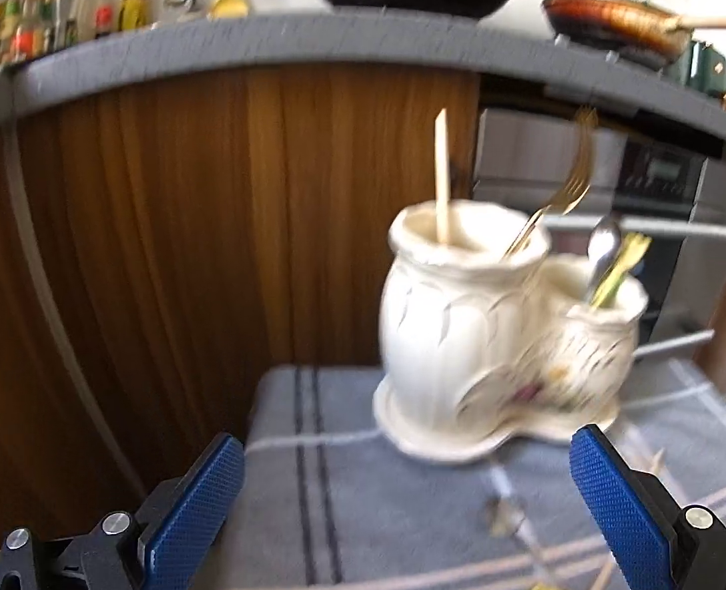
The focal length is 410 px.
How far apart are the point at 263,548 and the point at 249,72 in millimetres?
358

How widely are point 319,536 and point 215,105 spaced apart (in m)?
0.342

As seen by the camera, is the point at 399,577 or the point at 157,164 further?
the point at 157,164

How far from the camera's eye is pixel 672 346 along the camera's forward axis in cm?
54.6

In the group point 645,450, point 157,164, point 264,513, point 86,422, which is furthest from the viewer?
point 86,422

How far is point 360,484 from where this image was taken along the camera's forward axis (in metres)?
0.245

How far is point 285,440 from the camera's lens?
27.9cm

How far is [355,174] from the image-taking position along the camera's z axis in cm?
37.7

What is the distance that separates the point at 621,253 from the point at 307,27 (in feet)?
0.967

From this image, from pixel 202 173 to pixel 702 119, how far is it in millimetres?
603

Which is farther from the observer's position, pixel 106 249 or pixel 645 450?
pixel 106 249

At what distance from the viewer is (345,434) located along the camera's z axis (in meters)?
0.284

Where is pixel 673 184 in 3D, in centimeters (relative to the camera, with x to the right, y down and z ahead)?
(43.2, -16.7, 44.5)

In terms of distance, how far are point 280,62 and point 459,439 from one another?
329 millimetres

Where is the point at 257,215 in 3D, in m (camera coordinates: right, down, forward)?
(-0.101, -0.075, 0.378)

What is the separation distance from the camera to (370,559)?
0.649 feet

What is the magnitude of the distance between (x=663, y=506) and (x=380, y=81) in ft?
1.206

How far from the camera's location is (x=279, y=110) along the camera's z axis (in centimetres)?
33.4

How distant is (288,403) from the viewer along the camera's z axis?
0.311m

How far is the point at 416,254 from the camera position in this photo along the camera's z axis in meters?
0.195

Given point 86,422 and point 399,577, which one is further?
point 86,422

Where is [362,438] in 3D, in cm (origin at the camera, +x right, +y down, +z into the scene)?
(-0.2, 10.1, 28.0)

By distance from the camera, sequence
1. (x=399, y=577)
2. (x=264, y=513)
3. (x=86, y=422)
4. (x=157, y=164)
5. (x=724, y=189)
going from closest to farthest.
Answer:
(x=399, y=577) < (x=264, y=513) < (x=157, y=164) < (x=86, y=422) < (x=724, y=189)
